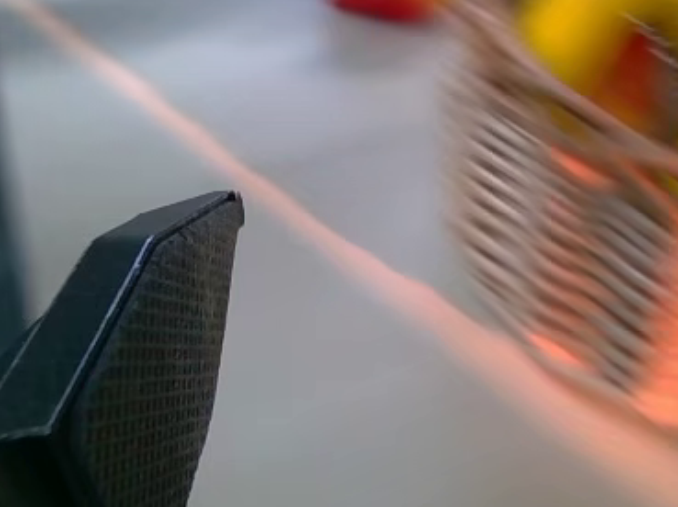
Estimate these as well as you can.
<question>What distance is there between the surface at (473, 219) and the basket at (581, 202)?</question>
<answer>about 6.2 centimeters</answer>
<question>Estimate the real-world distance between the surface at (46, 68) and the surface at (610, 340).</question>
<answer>about 29.0 centimeters</answer>
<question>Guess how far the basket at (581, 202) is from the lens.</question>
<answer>about 16.9 centimeters</answer>
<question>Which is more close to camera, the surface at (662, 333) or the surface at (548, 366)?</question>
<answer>the surface at (662, 333)</answer>
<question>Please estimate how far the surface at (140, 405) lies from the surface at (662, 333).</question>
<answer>about 14.7 centimeters</answer>
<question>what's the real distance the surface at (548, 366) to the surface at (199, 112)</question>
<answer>about 18.9 centimeters</answer>
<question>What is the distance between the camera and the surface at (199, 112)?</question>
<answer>about 32.4 centimeters</answer>
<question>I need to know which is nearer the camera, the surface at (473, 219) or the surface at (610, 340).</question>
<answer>the surface at (610, 340)</answer>
